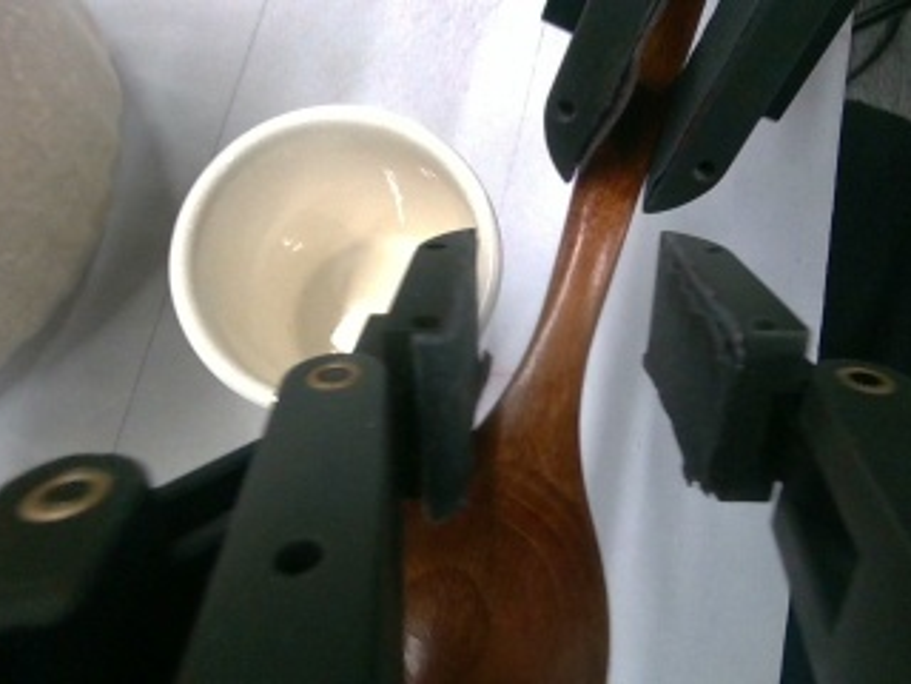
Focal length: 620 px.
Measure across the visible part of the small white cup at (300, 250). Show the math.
Physical size ≈ 6.2 cm
Edge pixels: (171, 298), (478, 185)
Size in pixels = √((478 - 171)² + (298 - 185)²) = 327 px
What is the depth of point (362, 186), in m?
0.149
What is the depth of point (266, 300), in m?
0.150
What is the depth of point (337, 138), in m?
0.130
